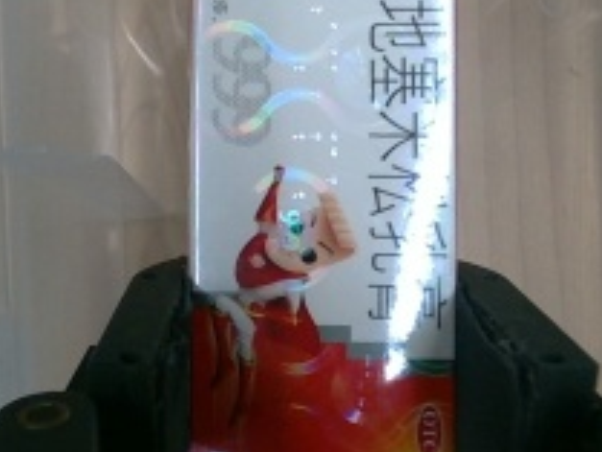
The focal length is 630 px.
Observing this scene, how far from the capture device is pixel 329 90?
0.09 meters

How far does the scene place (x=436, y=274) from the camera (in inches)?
3.64

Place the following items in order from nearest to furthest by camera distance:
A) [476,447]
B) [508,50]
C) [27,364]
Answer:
[476,447], [27,364], [508,50]

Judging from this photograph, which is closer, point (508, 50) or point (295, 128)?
point (295, 128)

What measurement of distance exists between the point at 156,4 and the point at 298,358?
157mm

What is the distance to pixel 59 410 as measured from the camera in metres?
0.07

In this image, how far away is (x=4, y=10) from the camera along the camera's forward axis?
204 mm

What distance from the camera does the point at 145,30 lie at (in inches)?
8.19

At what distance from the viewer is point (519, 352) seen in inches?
2.97

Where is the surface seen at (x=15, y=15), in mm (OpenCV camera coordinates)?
(-94, -69, 205)

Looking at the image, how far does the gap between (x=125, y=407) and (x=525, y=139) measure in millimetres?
180

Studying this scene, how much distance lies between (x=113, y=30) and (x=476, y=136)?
12.5cm

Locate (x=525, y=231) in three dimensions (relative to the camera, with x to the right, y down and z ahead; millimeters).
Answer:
(74, 2, 212)

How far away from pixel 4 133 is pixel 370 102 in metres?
0.15

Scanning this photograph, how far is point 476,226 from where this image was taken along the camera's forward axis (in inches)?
8.32

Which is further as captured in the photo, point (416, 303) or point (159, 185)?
point (159, 185)

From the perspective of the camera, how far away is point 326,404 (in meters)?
0.09

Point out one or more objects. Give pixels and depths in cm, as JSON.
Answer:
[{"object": "small carton", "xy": [321, 211], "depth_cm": 9.3}]
